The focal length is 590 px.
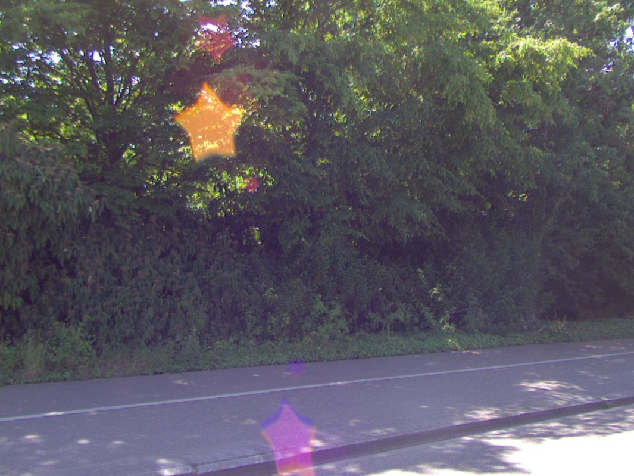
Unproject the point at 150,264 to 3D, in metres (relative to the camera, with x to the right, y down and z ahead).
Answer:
(-3.15, 0.48, 10.86)

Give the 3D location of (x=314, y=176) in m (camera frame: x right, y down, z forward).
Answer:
(-0.07, -1.27, 12.77)

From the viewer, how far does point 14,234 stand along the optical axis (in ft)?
29.9

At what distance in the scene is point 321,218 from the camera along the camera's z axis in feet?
42.1

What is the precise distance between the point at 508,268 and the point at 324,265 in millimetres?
5593

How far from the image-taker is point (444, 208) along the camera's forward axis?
48.2ft

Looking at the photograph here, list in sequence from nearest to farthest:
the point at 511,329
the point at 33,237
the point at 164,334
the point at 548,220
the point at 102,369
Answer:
1. the point at 102,369
2. the point at 33,237
3. the point at 164,334
4. the point at 511,329
5. the point at 548,220

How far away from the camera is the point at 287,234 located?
1262 centimetres

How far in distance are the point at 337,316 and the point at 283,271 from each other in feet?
5.21

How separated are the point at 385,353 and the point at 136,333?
4.68 meters

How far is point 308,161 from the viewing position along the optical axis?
11.4 metres

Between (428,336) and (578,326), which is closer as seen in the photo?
(428,336)

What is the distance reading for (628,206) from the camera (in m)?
20.4

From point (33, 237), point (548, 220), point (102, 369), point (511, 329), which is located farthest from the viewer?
point (548, 220)

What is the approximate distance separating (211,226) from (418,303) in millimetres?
5390

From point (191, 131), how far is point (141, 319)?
145 inches

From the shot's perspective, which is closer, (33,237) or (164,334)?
(33,237)

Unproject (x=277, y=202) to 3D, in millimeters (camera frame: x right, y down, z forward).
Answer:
(-892, -762, 13071)

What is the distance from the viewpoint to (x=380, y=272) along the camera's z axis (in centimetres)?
1403

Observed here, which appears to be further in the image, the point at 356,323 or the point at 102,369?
the point at 356,323

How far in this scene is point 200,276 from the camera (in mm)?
11687

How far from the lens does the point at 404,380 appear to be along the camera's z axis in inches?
341

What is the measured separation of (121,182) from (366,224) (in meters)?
5.67
